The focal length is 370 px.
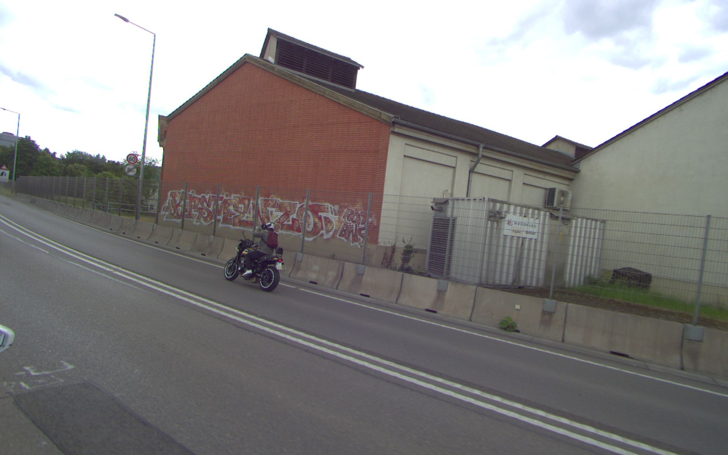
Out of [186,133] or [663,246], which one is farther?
[186,133]

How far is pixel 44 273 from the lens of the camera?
7.56 m

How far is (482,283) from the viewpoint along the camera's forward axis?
10.7m

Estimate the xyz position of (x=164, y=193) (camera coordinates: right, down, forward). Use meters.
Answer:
(-11.21, -2.40, 20.85)

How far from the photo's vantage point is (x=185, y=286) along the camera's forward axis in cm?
828

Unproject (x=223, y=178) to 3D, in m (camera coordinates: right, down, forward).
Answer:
(-6.92, -2.76, 18.18)

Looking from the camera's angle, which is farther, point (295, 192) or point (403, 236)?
point (295, 192)

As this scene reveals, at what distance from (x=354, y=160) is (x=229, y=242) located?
5.74m

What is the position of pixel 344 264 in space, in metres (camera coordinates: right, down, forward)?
(-0.65, 0.80, 11.37)

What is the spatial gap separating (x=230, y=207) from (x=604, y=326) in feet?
50.9

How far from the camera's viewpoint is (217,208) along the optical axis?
15244 mm

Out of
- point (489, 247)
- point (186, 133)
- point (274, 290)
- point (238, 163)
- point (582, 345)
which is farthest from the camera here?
point (186, 133)

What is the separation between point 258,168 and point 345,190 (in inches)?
197

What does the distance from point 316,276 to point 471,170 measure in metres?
7.52

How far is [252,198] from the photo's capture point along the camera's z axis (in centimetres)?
1704

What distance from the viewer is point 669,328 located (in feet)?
24.2

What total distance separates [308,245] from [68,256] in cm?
763

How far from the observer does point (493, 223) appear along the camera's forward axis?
1079 centimetres

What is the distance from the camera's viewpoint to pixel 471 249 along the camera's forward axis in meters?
11.0

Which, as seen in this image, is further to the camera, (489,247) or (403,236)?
(403,236)

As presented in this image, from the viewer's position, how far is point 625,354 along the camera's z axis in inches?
297

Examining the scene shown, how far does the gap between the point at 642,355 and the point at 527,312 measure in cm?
221

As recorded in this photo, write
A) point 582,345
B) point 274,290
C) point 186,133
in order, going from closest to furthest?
point 582,345 → point 274,290 → point 186,133
